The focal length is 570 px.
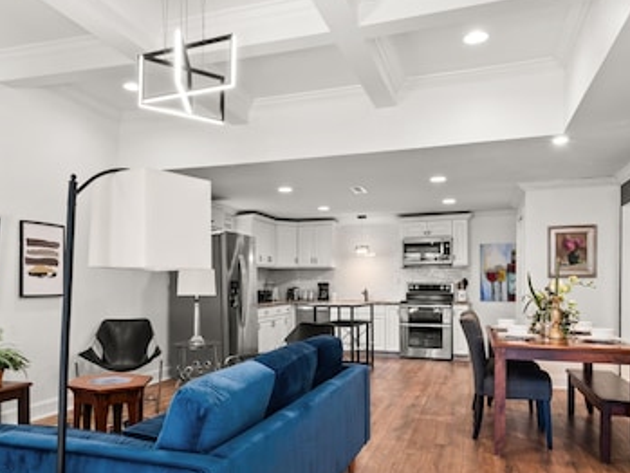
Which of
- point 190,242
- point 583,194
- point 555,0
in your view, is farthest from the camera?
point 583,194

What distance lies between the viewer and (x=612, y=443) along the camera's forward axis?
4185 millimetres

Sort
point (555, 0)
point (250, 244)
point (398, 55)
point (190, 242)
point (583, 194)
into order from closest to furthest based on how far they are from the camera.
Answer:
1. point (190, 242)
2. point (555, 0)
3. point (398, 55)
4. point (583, 194)
5. point (250, 244)

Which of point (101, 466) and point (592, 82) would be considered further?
point (592, 82)

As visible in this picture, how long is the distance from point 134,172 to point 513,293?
26.3 ft

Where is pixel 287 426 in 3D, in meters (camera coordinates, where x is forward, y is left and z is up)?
(2.13, 0.11, -0.72)

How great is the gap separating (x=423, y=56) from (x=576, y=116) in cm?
113

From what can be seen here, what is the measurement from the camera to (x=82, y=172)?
5032 mm

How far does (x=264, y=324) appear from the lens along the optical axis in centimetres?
808

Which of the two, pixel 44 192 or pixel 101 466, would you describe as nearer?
pixel 101 466

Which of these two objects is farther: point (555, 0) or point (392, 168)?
point (392, 168)

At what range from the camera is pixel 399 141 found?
15.9 feet

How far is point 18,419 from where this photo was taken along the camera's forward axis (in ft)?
13.1

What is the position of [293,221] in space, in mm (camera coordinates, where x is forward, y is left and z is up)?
(9706, 385, 241)

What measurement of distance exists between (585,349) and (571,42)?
6.58 ft

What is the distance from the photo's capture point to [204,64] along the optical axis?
4.03 m

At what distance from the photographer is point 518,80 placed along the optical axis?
4590mm

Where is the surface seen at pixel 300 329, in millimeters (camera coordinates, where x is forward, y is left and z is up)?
(6782, 184, -1115)

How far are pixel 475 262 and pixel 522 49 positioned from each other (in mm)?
5219

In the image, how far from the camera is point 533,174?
611 centimetres

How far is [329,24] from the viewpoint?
326 centimetres

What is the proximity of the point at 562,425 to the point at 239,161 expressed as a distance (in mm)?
3515

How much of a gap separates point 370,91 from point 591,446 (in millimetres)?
2980
